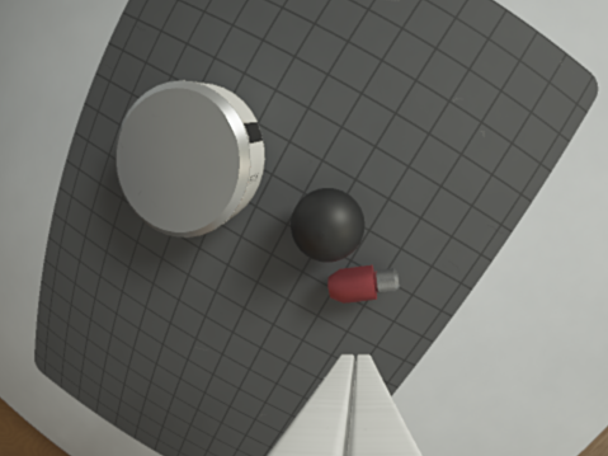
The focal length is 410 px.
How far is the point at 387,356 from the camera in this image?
25.6 centimetres

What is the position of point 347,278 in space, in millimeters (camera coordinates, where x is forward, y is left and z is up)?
(227, -24, -29)

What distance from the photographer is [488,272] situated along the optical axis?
0.229 metres

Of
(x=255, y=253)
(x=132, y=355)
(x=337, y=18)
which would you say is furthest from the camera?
(x=132, y=355)

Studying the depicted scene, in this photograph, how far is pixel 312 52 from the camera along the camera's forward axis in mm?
215

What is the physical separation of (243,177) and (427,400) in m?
0.195

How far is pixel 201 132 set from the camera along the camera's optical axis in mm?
203

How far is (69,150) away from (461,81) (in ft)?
0.866

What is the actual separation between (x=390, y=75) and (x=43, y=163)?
0.256 m

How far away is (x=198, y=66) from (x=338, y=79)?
0.279 feet

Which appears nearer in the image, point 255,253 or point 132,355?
point 255,253

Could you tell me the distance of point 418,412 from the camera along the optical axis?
0.869 ft

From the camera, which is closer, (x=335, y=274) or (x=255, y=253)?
(x=335, y=274)

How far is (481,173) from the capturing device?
0.703ft

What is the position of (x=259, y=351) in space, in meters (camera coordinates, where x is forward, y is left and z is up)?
(0.272, 0.032, -0.084)

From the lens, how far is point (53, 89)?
252 mm

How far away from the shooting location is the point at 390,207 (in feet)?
0.754
